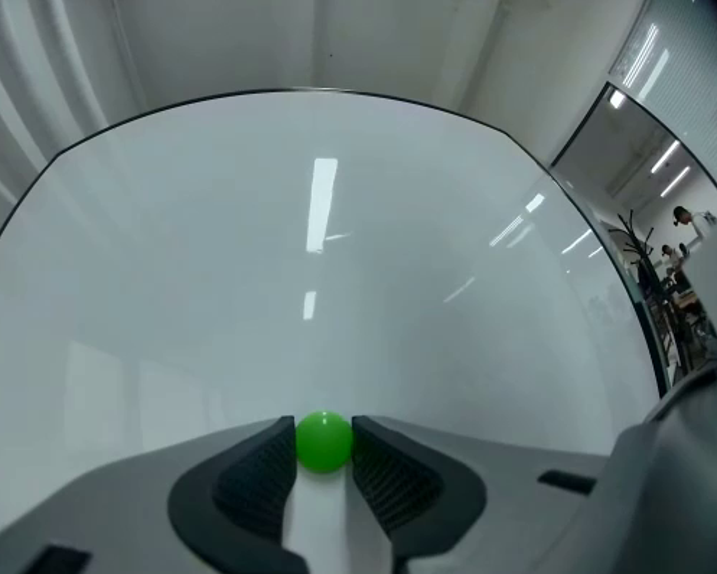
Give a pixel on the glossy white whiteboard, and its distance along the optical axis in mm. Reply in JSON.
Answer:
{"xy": [299, 253], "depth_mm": 148}

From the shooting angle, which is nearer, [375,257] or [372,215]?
[375,257]

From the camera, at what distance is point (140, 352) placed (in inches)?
3.52

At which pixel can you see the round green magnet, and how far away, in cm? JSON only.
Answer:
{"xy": [325, 442], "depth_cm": 9.0}

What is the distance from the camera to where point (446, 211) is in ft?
0.691

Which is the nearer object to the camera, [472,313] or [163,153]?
[472,313]

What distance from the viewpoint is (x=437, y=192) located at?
22.6cm

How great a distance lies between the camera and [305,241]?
15.4cm

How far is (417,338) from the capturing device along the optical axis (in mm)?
134

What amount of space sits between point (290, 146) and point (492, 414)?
0.309 meters

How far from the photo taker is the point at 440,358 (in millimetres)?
131

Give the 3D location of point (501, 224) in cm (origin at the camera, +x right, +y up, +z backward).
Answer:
(16.0, 7.2, -22.7)

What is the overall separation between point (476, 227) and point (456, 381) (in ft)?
0.511

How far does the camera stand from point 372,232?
172 mm

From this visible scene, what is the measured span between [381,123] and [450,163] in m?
0.129

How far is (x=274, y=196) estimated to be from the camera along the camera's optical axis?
0.174 m

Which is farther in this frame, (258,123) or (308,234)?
(258,123)

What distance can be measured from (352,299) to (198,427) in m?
0.116

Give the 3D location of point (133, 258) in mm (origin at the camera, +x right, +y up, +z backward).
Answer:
(-171, 28, -118)
